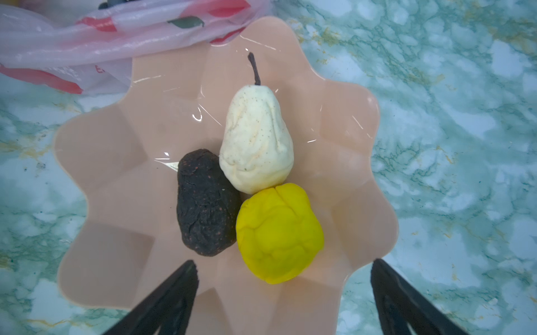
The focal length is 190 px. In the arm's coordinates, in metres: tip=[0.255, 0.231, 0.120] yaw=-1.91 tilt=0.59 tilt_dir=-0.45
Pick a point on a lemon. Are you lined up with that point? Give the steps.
Lemon: pixel (278, 232)
Going straight down, the gripper lands at: (276, 250)
Offset right in the image: about 0.001 m
Offset up in the image: about 0.011 m
Image right, in the arm's axes = (cos(yaw), sin(yaw)) = (cos(-1.91), sin(-1.91)) = (-0.333, -0.943)
Image up, in the arm's axes = (-sin(yaw), cos(yaw)) = (0.943, -0.333)
Move = offset right * image right + offset up * image up = 0.001 * (-0.333, -0.943) + 0.011 * (0.943, -0.333) = (0.010, -0.005) m
Target = tip + move = (0.255, 0.231) + (0.010, -0.005) = (0.265, 0.226) m
Length of the move = sqrt(0.010^2 + (-0.005)^2) = 0.011 m
Lined up (within 0.02 m)? 0.011 < 0.02, so yes
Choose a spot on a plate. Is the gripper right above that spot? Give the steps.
Plate: pixel (95, 173)
Going straight down, the gripper lands at: (276, 250)
Offset right in the image: about -0.141 m
Offset up in the image: about 0.049 m
Image right, in the arm's axes = (cos(yaw), sin(yaw)) = (cos(-1.91), sin(-1.91)) = (-0.333, -0.943)
Image up, in the arm's axes = (-sin(yaw), cos(yaw)) = (0.943, -0.333)
Move = offset right * image right + offset up * image up = -0.141 * (-0.333, -0.943) + 0.049 * (0.943, -0.333) = (0.093, 0.117) m
Target = tip + move = (0.255, 0.231) + (0.093, 0.117) = (0.348, 0.348) m
Length of the move = sqrt(0.093^2 + 0.117^2) = 0.149 m
Lined up (within 0.02 m)? 0.149 >= 0.02, so no
